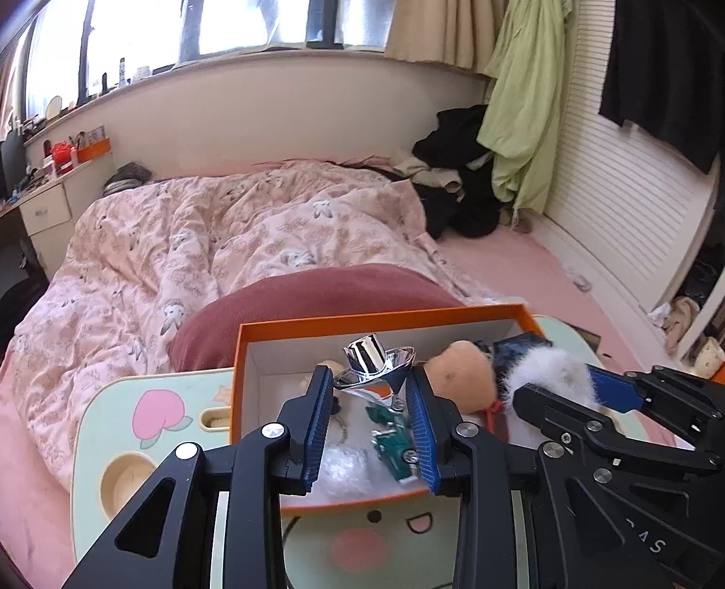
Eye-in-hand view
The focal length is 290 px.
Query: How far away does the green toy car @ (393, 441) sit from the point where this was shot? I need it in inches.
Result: Approximately 7.3 inches.
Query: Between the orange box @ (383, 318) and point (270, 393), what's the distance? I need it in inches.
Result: Approximately 4.5 inches.
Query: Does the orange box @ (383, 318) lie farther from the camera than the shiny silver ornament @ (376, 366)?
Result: Yes.
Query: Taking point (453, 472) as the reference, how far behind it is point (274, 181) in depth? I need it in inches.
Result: Approximately 32.9 inches.
